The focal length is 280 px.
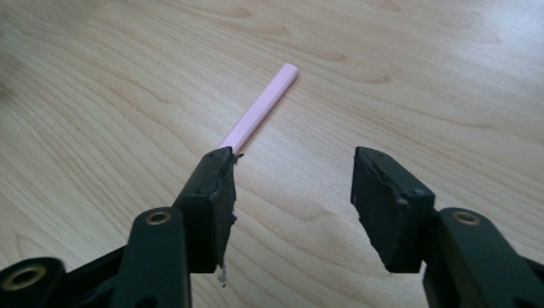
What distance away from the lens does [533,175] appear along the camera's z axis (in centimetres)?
15.1

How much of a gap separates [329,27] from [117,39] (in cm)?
17.3

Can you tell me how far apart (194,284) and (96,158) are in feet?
0.36

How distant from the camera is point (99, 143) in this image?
0.20 m

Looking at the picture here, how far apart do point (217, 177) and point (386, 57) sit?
16.2 centimetres

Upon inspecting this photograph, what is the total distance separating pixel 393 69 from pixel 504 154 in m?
0.08

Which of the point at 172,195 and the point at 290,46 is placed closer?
the point at 172,195

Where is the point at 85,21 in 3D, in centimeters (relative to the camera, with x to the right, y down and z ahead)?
(-16.4, -11.7, 24.4)

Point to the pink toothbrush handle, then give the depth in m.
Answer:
[263,108], 0.185 m

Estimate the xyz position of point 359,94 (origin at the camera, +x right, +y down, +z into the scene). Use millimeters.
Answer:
(58, -39, 182)

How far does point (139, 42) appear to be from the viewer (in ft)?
0.74

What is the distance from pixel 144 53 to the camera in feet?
0.72

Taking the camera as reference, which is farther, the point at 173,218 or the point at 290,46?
the point at 290,46

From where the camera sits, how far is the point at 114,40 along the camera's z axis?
23.0 cm

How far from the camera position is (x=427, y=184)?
0.16 m

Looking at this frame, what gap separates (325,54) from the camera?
0.20 metres

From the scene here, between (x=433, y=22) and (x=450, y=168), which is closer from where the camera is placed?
(x=450, y=168)

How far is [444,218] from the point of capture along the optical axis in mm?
65
